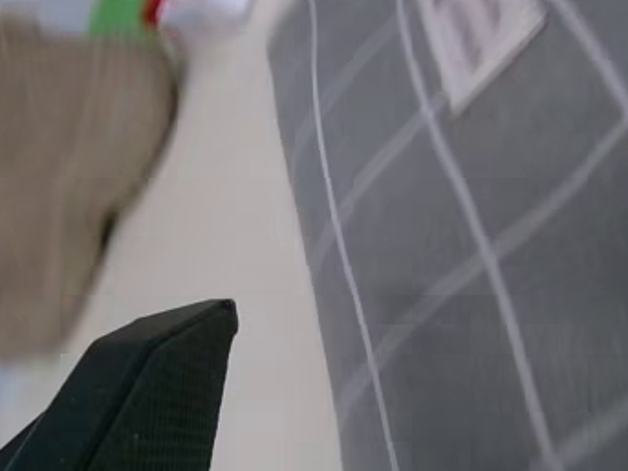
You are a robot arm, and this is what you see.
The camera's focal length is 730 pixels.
The depth of point [376, 272] is 14.7 centimetres.
The depth of point [575, 99] is 11.1 centimetres.
The depth of point [423, 451] is 11.9 centimetres.
The depth of point [566, 59] is 11.6 centimetres.
The depth of point [465, 286] is 12.2 centimetres.
The depth of point [99, 426] is 6.7 centimetres.
